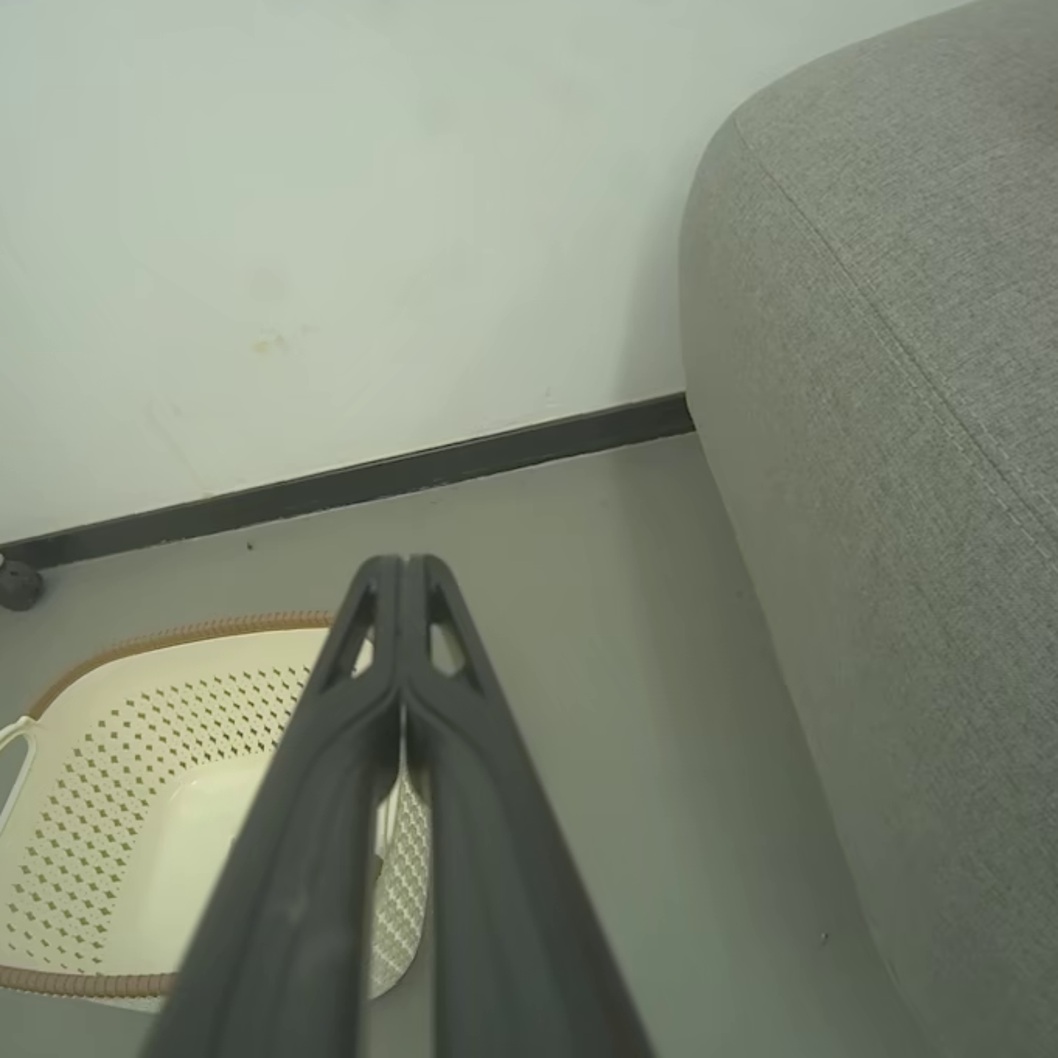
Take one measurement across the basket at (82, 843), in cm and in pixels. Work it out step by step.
Physical size ≈ 24.0 cm
Edge pixels: (19, 988), (176, 631)
Size in pixels = sqrt((176 - 19)^2 + (988 - 631)^2) = 390 px
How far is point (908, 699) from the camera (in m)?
0.254
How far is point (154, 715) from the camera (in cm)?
61.2
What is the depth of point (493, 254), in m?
0.639
